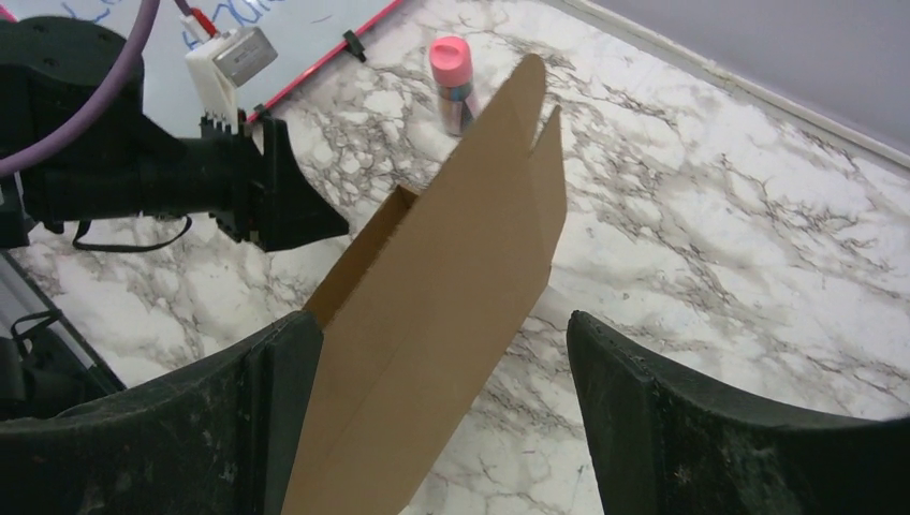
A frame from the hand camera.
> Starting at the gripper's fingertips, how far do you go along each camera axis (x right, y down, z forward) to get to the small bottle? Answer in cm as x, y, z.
(-0.2, -22.6, 31.0)
